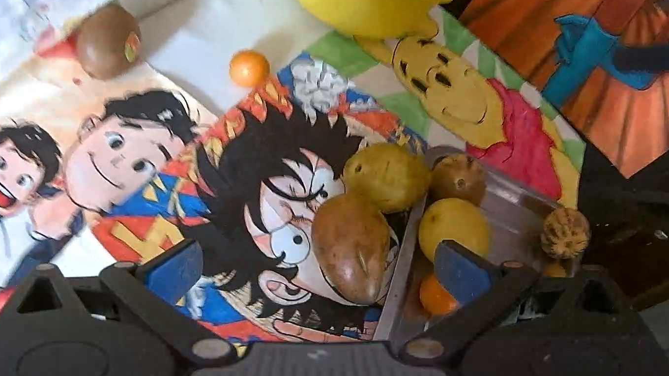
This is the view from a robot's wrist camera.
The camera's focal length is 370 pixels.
Shifting my gaze from the walnut at (566, 234) to the brown oblong fruit at (350, 246) in this shot, do my eyes move left or right?
Left
Is the walnut at (566, 234) closest to the left or right edge of the photo?
Right
To put a marker next to the kiwi at (109, 47) on the side farthest from the greenish pear at (387, 177), should it go on the left or right of the kiwi at (109, 47) in the photo?
Left
If a printed copy of the photo were rotated by 180 degrees once, where would the lemon at (453, 229) be, left or right?
Left
If the lemon at (453, 229) slides right in the image, does the sideways gap between it and the kiwi at (109, 47) get smaller?
No
In pixel coordinates, is x of the small orange at (249, 67) minus x of the brown oblong fruit at (350, 246) negative or positive?
Negative
